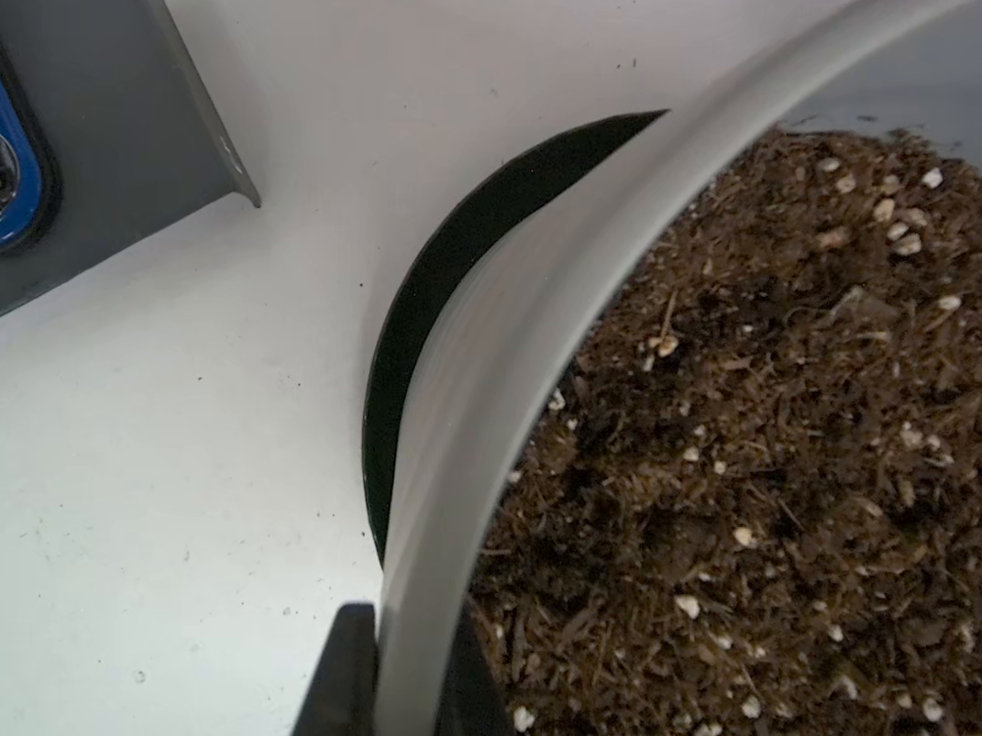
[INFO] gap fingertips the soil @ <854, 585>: 10cm.
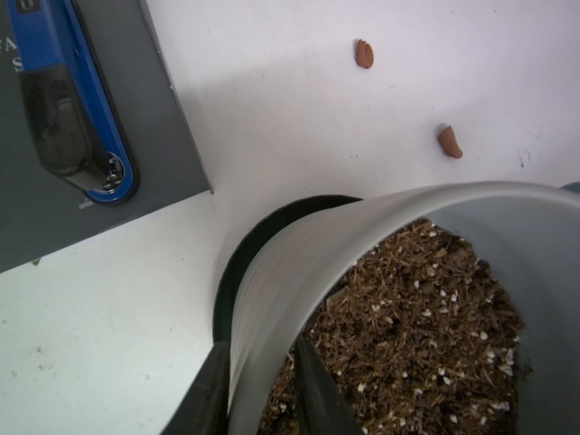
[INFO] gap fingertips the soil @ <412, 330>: 12cm.
